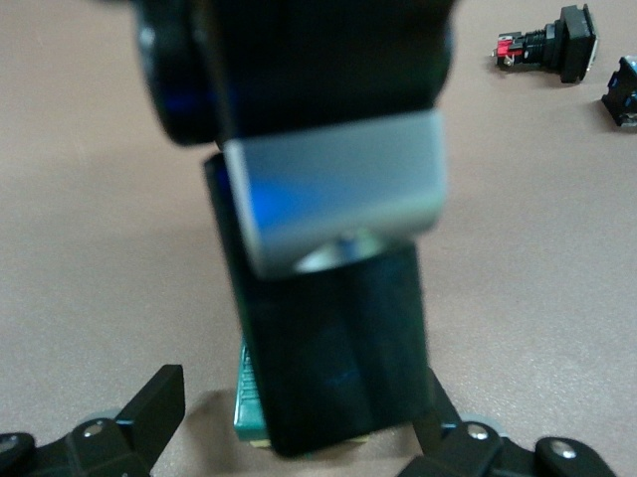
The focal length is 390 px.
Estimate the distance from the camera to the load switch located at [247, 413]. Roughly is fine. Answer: Approx. 120 mm.
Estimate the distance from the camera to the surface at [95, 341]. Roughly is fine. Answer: Approx. 172 mm.
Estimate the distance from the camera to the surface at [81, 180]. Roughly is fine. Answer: Approx. 246 mm.
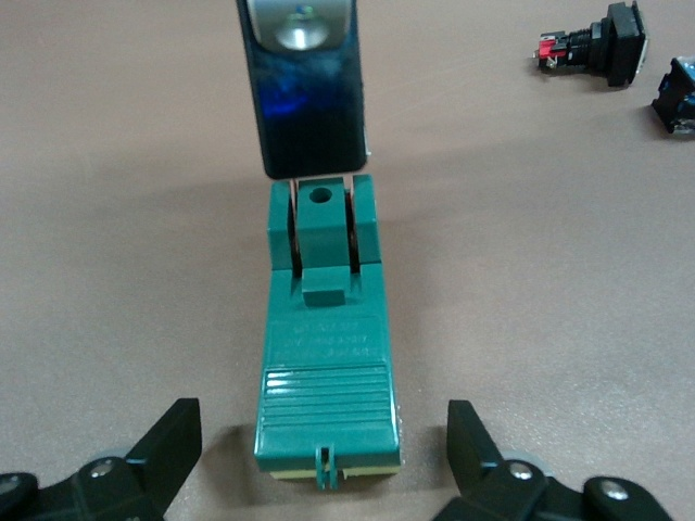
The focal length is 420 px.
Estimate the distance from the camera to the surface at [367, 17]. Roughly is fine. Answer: Approx. 376 mm.
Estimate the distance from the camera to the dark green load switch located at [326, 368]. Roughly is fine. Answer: Approx. 132 mm.
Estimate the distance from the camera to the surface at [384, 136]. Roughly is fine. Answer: Approx. 261 mm.
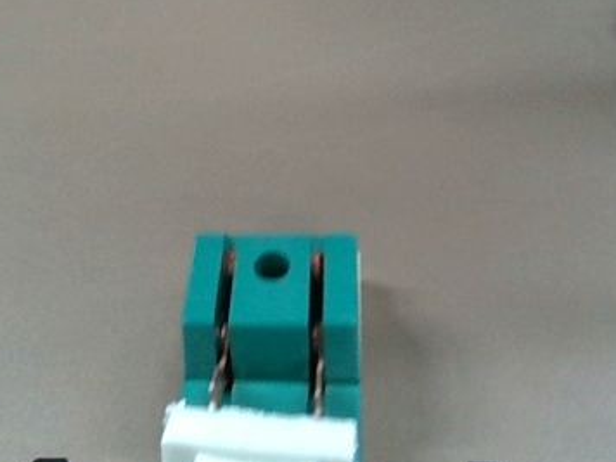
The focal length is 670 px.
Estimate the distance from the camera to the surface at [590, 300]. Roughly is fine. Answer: Approx. 207 mm.
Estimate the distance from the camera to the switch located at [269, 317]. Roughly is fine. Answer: Approx. 151 mm.
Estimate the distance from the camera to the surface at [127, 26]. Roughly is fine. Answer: Approx. 311 mm.
